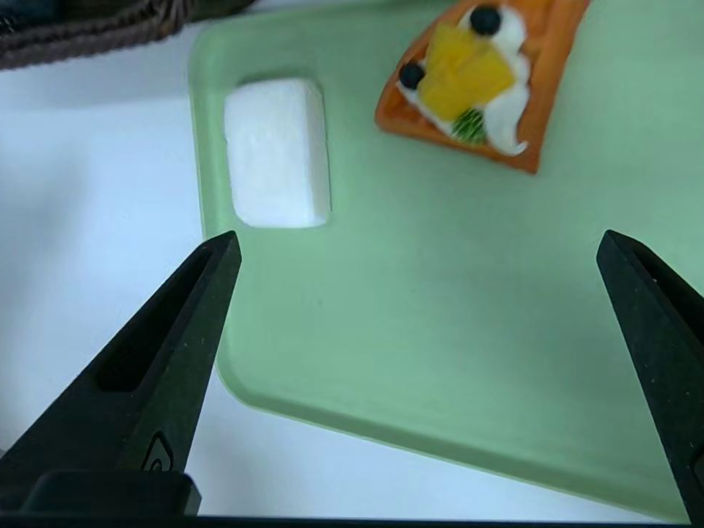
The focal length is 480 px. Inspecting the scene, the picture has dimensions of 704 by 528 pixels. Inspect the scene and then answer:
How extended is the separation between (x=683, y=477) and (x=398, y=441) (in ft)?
0.794

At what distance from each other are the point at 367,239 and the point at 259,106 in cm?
10.2

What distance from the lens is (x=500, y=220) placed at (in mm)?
263

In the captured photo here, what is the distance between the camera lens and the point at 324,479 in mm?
349

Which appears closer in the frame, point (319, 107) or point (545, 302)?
point (545, 302)

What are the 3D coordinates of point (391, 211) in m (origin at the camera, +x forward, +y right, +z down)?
(0.292, 0.025, -0.032)

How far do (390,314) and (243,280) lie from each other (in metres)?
0.119

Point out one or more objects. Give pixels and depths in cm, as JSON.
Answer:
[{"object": "orange toy waffle", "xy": [471, 81], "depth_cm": 19.7}]

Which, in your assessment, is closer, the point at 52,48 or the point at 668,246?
the point at 668,246

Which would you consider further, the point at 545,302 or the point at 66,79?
the point at 66,79

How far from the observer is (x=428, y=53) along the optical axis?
210 millimetres

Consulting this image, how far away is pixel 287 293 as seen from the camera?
338mm

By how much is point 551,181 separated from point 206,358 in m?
0.207

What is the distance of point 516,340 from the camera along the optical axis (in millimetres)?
268

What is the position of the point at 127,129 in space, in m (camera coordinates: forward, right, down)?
(0.394, -0.180, -0.108)

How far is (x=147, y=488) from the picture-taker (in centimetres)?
6.3

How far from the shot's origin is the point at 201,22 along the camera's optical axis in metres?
0.334

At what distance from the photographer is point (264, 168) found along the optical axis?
0.293 meters
